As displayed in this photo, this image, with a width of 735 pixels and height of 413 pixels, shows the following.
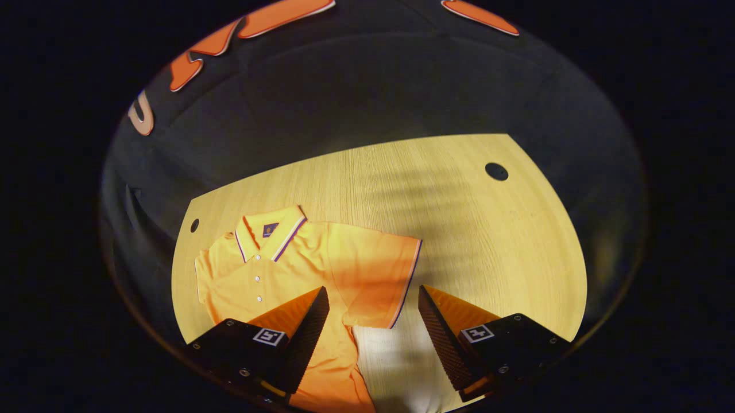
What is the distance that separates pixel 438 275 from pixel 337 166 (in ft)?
0.953

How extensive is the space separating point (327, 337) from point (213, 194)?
53.5 cm

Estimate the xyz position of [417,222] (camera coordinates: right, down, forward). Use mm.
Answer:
(71, 18, 261)

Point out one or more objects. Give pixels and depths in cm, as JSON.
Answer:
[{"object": "wooden table", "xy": [471, 241], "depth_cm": 22.7}, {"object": "orange polo shirt", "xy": [287, 269], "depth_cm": 24.1}]

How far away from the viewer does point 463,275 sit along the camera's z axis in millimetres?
204

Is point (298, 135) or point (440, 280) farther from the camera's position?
point (298, 135)

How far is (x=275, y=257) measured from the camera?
25.6cm

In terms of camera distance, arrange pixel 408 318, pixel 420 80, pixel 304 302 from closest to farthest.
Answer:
pixel 304 302
pixel 408 318
pixel 420 80

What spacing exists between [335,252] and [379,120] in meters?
0.276

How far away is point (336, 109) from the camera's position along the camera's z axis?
279 millimetres

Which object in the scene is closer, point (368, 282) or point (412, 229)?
point (368, 282)

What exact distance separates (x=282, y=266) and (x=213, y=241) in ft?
0.792

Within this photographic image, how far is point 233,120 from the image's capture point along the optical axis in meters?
0.247

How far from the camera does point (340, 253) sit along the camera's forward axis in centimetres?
25.4

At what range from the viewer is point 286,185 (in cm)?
36.0

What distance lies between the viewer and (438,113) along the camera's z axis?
29.3 cm

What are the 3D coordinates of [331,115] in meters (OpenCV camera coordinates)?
(-0.067, -0.197, 0.290)

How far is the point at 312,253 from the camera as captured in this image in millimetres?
256
